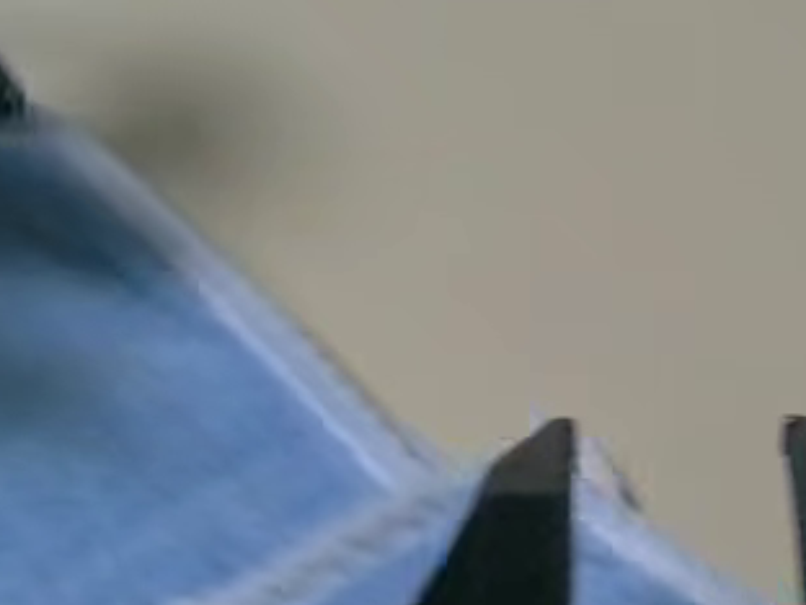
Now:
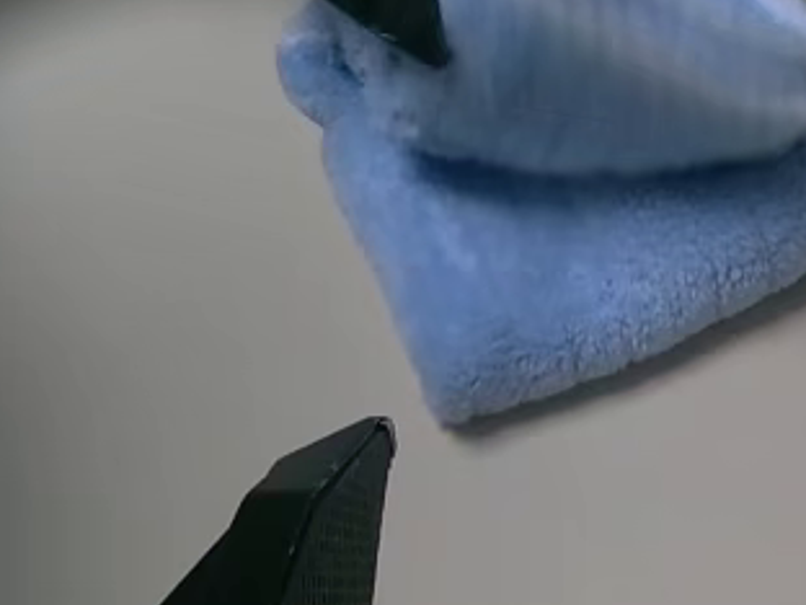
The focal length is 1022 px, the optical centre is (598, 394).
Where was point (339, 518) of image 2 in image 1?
on the gripper
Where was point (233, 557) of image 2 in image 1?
on the gripper
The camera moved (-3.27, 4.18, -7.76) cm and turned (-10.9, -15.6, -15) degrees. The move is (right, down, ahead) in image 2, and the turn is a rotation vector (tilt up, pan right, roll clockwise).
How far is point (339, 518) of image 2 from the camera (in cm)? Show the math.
Same point in image 1: it moves with the camera, so can't triangulate
Depth by eye: about 10.7 cm
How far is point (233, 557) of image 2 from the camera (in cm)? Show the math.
Same point in image 1: it moves with the camera, so can't triangulate
Depth by eye: about 9.5 cm
